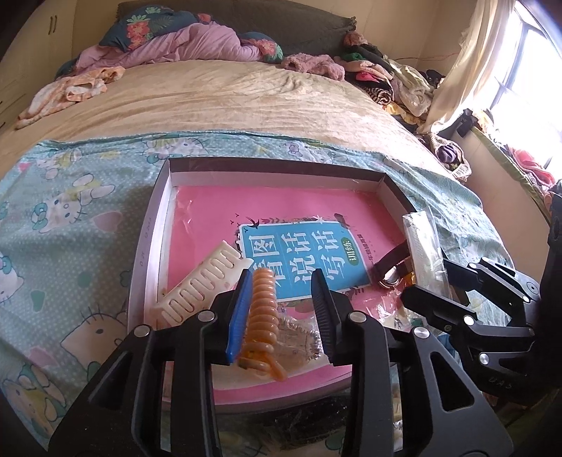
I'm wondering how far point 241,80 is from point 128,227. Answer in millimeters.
697 millimeters
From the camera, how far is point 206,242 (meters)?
0.191 meters
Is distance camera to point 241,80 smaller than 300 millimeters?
no
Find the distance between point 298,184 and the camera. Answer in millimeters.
271 millimeters
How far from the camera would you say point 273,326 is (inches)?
4.6 inches
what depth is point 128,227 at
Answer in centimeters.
17.3 centimeters
